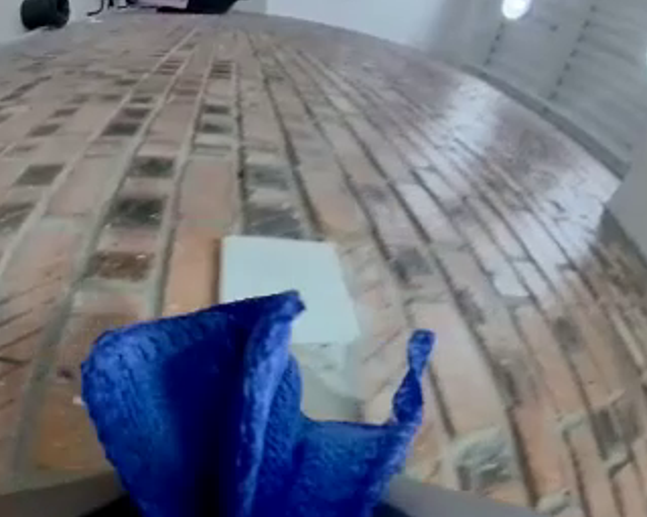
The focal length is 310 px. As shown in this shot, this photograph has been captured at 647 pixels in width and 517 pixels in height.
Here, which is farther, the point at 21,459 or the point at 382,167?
the point at 382,167

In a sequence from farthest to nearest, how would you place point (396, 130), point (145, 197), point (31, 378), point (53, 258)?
point (396, 130), point (145, 197), point (53, 258), point (31, 378)

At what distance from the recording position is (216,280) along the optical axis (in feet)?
0.686

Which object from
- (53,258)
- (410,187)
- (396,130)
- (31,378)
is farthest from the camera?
(396,130)

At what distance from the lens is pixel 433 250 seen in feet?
1.056

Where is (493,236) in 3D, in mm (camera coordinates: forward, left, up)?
(394, -224, 33)

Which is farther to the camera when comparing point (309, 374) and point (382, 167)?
point (382, 167)

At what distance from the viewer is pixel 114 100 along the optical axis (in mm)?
414

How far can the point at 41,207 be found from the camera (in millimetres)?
208

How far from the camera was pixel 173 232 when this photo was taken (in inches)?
9.12

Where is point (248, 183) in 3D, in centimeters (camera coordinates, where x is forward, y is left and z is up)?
(31.2, 7.6, 8.0)

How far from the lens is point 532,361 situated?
0.255 meters

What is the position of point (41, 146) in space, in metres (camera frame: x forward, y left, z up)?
(0.277, 0.338, 0.156)

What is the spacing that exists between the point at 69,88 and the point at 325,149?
1.672 feet

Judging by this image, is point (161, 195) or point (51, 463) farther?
point (161, 195)

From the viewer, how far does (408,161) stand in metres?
0.485

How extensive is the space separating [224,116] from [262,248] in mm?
306

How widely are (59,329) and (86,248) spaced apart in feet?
0.247

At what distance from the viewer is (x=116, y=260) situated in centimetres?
19.4

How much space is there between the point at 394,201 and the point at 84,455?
0.374 metres

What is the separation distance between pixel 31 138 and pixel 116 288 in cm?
32.5

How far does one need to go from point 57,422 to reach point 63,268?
11.7cm

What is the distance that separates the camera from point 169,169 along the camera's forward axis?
29.7 cm
